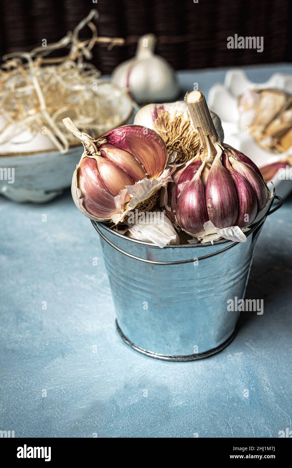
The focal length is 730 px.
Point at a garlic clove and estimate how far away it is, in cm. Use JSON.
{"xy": [221, 196], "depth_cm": 36.5}
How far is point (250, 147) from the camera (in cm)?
54.5
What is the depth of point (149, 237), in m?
0.38
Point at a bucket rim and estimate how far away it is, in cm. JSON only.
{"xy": [193, 245], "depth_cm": 37.2}
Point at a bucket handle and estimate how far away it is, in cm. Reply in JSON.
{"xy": [189, 260], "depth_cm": 37.8}
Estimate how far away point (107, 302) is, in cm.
47.9
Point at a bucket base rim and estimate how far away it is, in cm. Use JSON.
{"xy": [176, 357], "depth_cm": 43.2}
